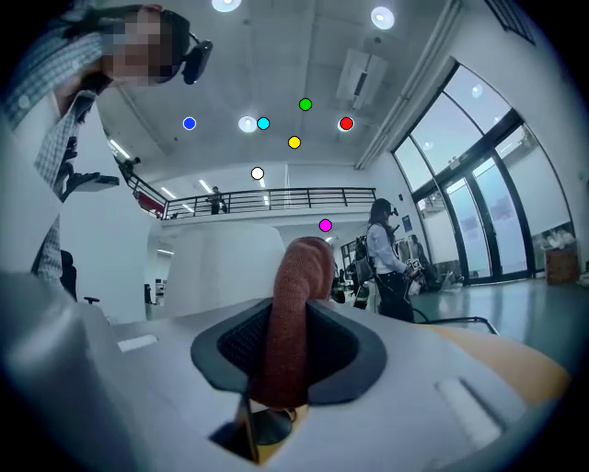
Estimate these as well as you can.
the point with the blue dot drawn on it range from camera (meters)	3.14
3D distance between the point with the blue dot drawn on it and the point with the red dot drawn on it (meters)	4.88
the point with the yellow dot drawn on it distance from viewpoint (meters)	4.39
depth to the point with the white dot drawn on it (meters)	4.89
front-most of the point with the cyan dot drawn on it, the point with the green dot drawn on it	point with the green dot drawn on it
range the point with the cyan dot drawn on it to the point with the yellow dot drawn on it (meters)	1.23
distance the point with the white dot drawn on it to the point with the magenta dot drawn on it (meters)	3.12
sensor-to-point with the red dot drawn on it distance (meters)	3.29
